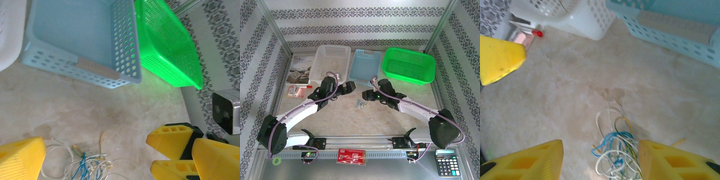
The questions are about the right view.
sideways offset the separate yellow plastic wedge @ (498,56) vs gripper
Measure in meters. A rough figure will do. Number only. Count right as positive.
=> -0.11
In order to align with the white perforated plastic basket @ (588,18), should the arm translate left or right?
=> left
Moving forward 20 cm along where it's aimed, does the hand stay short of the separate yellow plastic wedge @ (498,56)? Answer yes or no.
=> no
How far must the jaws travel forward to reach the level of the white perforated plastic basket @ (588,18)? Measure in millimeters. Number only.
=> 188
